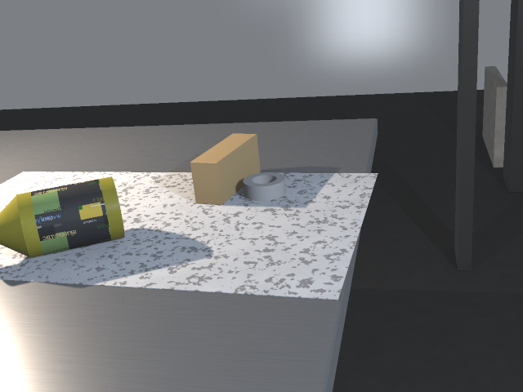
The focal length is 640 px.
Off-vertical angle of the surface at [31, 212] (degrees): 40°
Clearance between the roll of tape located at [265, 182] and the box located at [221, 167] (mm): 11 mm
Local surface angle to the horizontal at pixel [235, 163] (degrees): 90°
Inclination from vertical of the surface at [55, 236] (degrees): 9°
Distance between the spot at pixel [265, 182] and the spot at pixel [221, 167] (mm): 74 mm
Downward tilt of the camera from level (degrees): 21°
